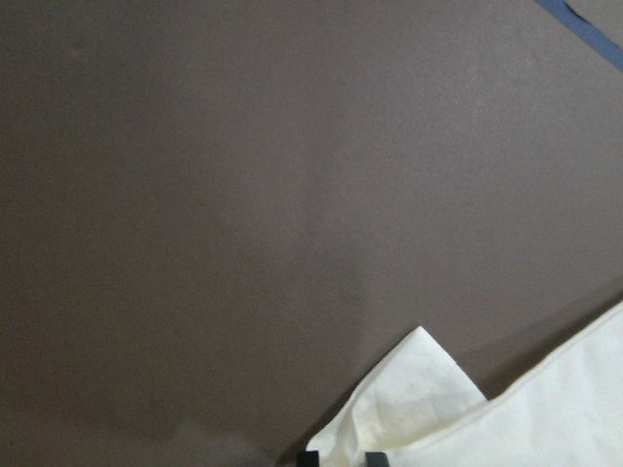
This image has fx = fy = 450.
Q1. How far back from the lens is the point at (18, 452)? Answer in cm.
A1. 14.5 cm

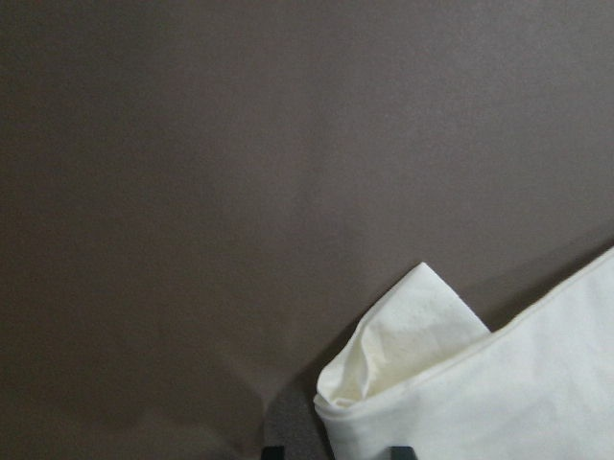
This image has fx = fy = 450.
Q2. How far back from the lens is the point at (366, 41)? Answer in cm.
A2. 17.3 cm

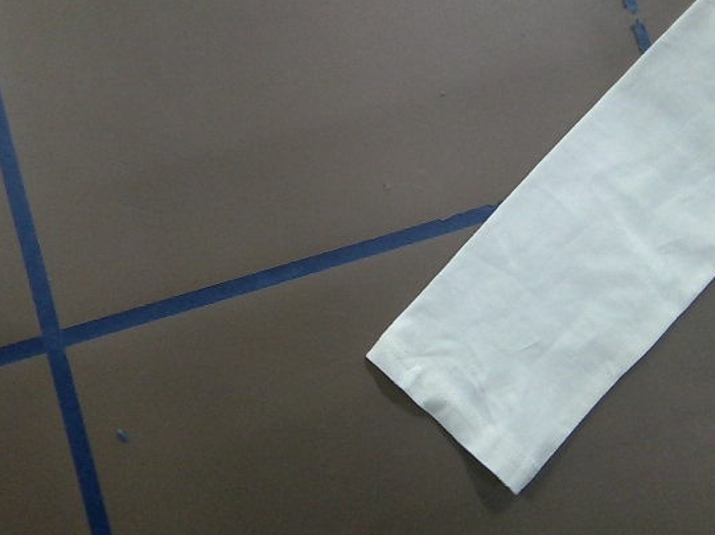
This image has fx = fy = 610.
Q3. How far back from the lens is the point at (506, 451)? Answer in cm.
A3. 35.7 cm

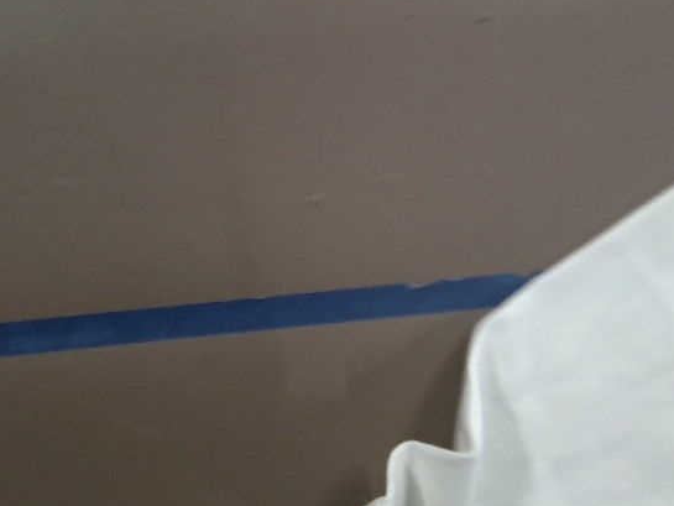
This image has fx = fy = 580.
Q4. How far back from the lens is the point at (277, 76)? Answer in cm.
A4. 16.7 cm

